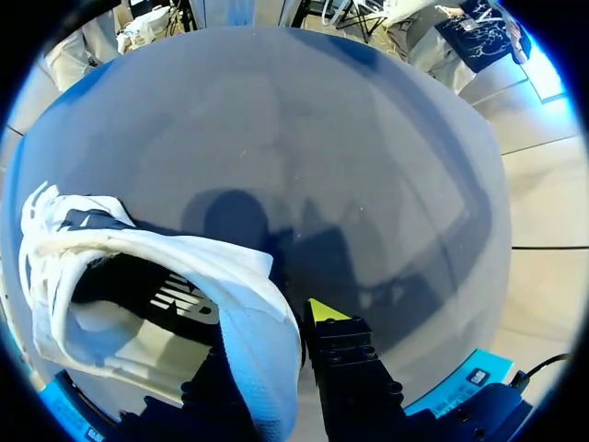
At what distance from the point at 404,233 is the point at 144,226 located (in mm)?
255

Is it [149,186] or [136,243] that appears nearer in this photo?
[136,243]

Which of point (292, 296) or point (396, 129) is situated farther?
point (396, 129)

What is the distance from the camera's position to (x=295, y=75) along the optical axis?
0.17 m

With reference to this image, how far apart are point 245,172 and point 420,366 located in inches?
14.01

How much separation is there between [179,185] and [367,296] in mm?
202

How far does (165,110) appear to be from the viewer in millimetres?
139

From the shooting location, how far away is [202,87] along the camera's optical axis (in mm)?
147

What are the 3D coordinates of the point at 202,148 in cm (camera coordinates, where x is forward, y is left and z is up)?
(14.7, 7.8, 6.7)

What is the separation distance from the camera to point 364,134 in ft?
0.60

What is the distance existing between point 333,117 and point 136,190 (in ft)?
0.67

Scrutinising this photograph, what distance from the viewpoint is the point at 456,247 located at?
8.28 inches

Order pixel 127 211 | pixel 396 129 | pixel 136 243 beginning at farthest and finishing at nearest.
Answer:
pixel 396 129, pixel 127 211, pixel 136 243

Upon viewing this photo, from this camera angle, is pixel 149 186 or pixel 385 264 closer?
pixel 149 186

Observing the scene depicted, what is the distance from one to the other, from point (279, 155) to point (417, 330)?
26.5 cm

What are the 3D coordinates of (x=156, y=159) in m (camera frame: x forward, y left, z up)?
(0.137, 0.123, 0.060)

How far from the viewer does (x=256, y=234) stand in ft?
0.51

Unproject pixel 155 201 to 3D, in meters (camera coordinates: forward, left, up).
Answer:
(0.136, 0.119, 0.021)

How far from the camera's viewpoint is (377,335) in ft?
0.57

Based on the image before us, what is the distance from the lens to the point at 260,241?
6.08 inches

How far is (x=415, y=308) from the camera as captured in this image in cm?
18.8

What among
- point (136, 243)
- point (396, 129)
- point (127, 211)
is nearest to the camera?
point (136, 243)

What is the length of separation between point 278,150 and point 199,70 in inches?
5.62
